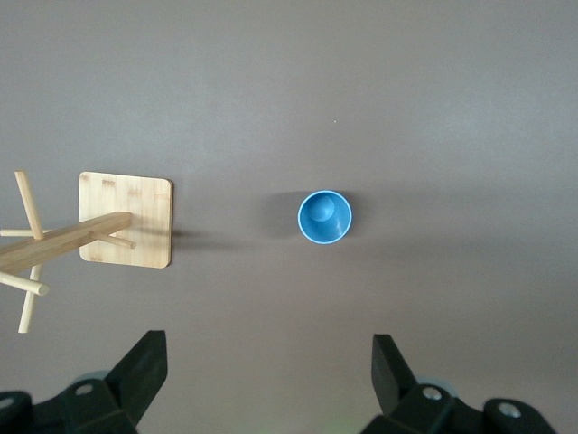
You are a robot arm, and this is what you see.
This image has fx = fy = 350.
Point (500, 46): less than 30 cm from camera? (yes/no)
no
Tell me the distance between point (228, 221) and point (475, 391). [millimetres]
574 mm or so.
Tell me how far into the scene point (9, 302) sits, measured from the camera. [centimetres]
65.1 cm or so.
